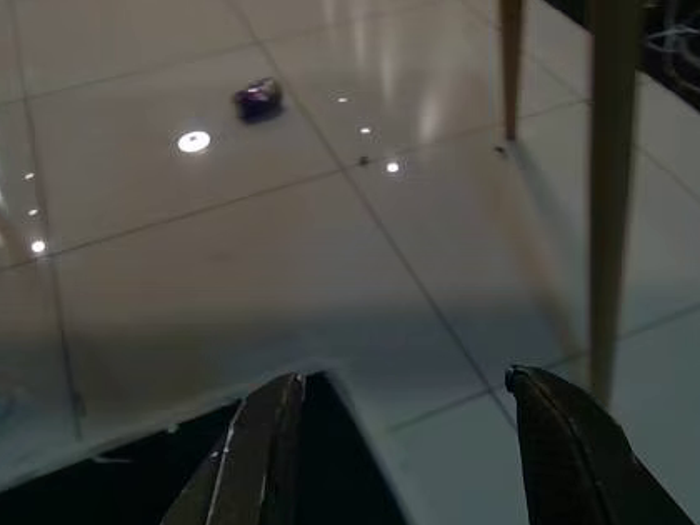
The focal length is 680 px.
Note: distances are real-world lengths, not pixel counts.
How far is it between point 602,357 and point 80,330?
779mm

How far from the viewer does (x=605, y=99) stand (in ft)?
2.141

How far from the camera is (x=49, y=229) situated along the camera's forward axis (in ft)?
4.074

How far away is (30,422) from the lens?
37.64 inches

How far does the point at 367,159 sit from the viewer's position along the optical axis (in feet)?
4.426

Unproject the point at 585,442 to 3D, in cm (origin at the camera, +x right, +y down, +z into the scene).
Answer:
(3.0, 2.3, 8.4)

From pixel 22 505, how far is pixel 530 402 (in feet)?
3.035

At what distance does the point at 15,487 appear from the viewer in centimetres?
87.8

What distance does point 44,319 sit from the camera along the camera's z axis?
1090 millimetres

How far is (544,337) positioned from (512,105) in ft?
1.586

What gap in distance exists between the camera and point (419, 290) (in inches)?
43.21

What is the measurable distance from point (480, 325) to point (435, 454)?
9.17 inches

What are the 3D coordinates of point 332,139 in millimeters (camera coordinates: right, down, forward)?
(-36, -252, 1399)

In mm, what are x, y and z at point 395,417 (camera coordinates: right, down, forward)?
(64, 216, 935)

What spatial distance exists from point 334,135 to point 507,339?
0.604 m

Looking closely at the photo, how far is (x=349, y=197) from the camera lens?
4.167 ft

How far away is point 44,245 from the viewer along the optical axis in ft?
3.972

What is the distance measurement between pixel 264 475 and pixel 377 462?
84.3 centimetres
